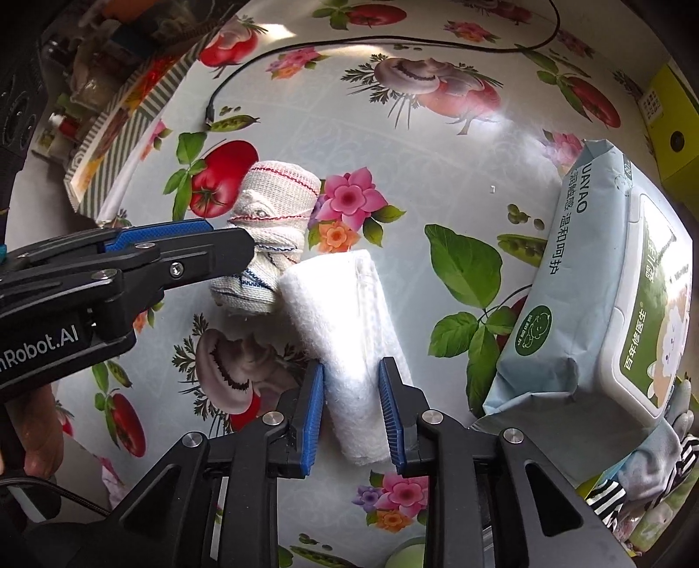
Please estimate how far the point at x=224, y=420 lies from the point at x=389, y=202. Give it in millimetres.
174
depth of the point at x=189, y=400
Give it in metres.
0.161
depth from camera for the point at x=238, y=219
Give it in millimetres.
120
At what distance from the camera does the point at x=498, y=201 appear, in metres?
0.132
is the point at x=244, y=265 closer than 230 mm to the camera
Yes.
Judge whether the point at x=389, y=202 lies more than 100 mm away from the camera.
Yes.
